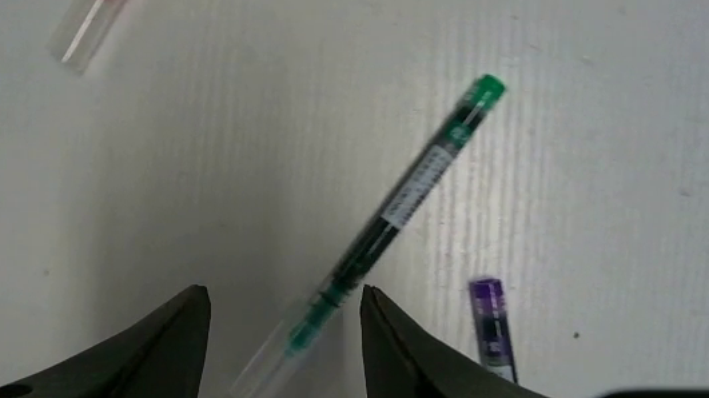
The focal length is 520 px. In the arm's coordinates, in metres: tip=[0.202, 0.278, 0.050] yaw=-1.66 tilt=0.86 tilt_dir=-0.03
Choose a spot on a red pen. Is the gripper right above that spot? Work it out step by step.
Red pen: pixel (90, 16)
Going straight down, the gripper lands at: (295, 285)
Error right in the picture ≈ -0.074 m
Error up in the picture ≈ 0.095 m
Picture right, in the arm's axes = (cos(yaw), sin(yaw)) = (cos(-1.66), sin(-1.66)) = (-0.089, -0.996)
Picture up, in the arm's axes = (-sin(yaw), cos(yaw)) = (0.996, -0.089)
Move = error right · picture right + error up · picture up = -0.074 · (-0.089, -0.996) + 0.095 · (0.996, -0.089) = (0.101, 0.065) m
New position = tip + move = (0.202, 0.278) + (0.101, 0.065) = (0.303, 0.343) m
Length of the move = √(0.101² + 0.065²) = 0.120 m
Lined up (within 0.02 m)? 0.120 ≥ 0.02, so no
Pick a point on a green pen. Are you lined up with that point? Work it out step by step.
Green pen: pixel (283, 353)
Going straight down, the gripper lands at: (295, 285)
Error right in the picture ≈ -0.004 m
Error up in the picture ≈ -0.024 m
Picture right, in the arm's axes = (cos(yaw), sin(yaw)) = (cos(-1.66), sin(-1.66)) = (-0.089, -0.996)
Picture up, in the arm's axes = (-sin(yaw), cos(yaw)) = (0.996, -0.089)
Move = error right · picture right + error up · picture up = -0.004 · (-0.089, -0.996) + (-0.024) · (0.996, -0.089) = (-0.024, 0.006) m
New position = tip + move = (0.202, 0.278) + (-0.024, 0.006) = (0.178, 0.284) m
Length of the move = √((-0.024)² + 0.006²) = 0.025 m
Lined up (within 0.02 m)? 0.025 ≥ 0.02, so no
